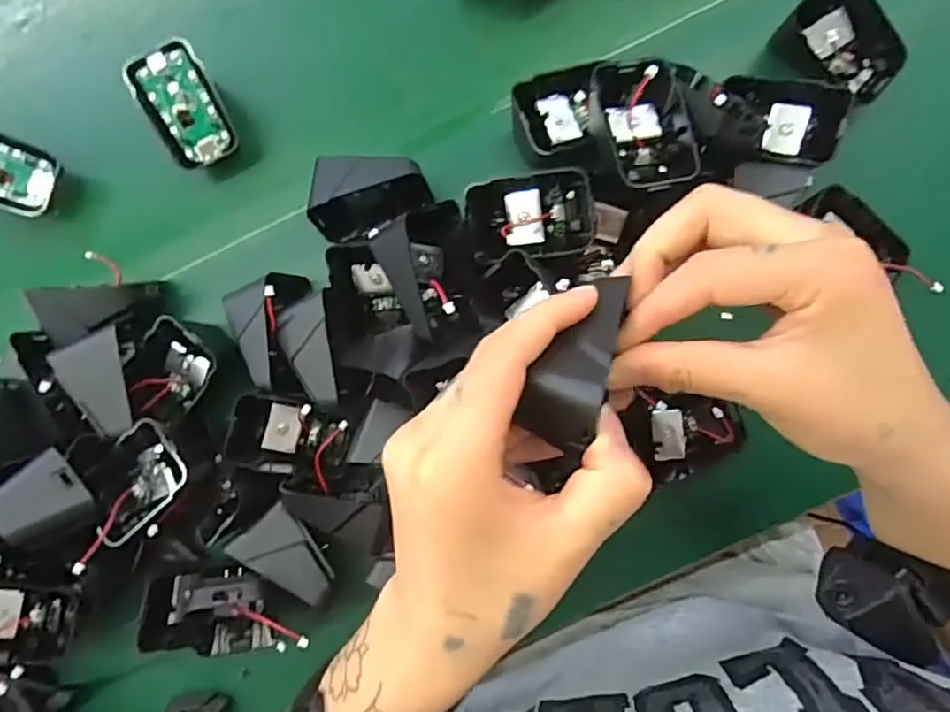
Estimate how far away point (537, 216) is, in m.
0.322
